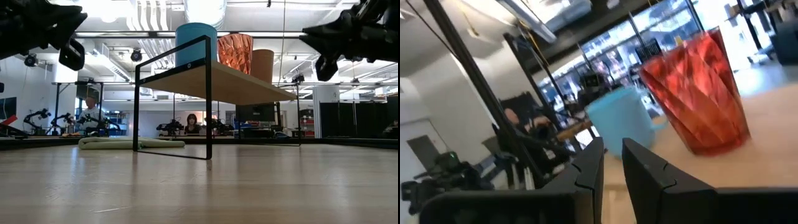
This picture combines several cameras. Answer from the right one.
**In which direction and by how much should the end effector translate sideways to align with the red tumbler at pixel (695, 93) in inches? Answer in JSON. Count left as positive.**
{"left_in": -3}

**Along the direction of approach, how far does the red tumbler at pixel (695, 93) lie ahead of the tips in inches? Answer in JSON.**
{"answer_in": 3}

